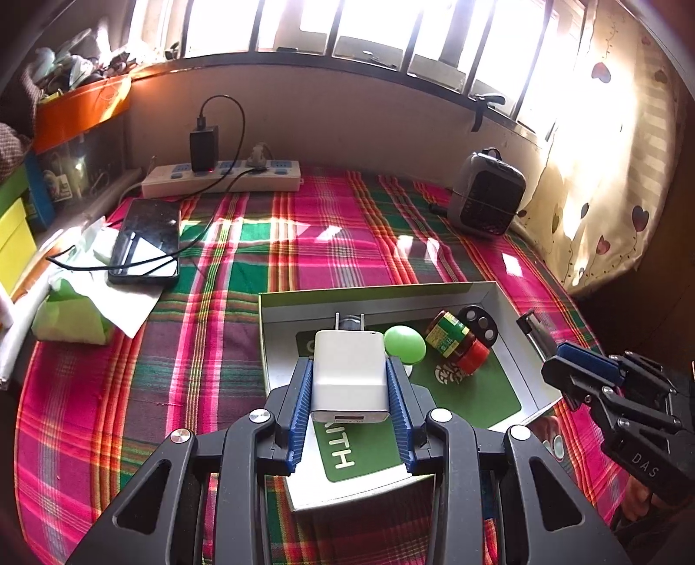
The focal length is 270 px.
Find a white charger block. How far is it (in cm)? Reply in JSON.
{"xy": [348, 383], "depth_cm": 10.9}
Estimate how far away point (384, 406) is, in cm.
10.4
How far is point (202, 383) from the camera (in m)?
0.167
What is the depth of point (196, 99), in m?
0.333
